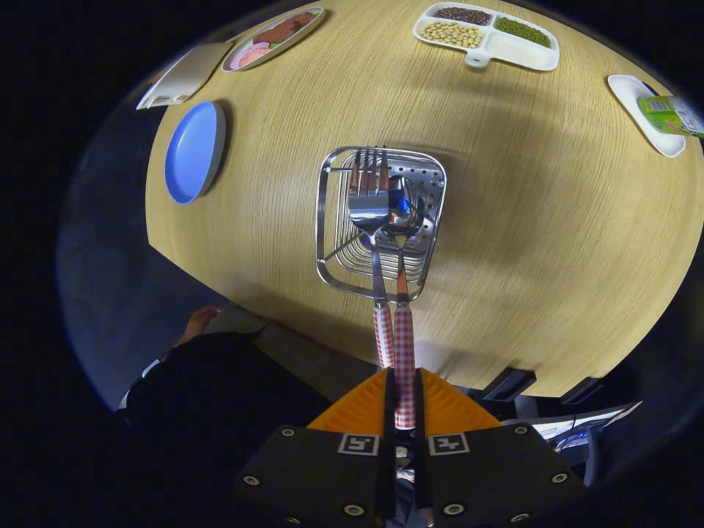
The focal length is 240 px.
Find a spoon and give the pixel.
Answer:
(406,213)

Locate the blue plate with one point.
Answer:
(193, 150)

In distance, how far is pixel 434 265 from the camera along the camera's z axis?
235mm

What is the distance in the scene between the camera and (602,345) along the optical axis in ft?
0.568

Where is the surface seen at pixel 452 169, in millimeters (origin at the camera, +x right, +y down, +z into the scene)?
(86, -100, 187)

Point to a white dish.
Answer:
[633, 99]

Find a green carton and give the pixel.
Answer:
(674, 116)

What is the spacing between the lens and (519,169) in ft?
0.524

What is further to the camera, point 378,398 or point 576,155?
point 576,155

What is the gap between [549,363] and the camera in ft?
0.722

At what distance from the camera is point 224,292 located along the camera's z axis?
1.424 feet

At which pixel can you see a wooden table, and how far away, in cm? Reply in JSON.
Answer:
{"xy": [553, 220], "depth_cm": 16.3}

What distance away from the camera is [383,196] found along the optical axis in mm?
147

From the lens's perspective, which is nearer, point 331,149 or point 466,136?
point 466,136

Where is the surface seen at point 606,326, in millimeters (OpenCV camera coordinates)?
(317, 92, 164)

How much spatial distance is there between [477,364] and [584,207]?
0.864ft

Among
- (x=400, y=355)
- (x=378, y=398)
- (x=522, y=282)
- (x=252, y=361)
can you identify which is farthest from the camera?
(x=252, y=361)

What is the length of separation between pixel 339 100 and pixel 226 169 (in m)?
0.200

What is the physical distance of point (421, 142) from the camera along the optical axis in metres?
0.188

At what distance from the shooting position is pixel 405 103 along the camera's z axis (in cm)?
17.5

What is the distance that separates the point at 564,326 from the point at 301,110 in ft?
1.408

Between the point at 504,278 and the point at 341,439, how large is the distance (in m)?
0.224

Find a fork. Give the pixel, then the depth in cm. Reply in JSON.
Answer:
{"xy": [369, 198], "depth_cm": 15.1}
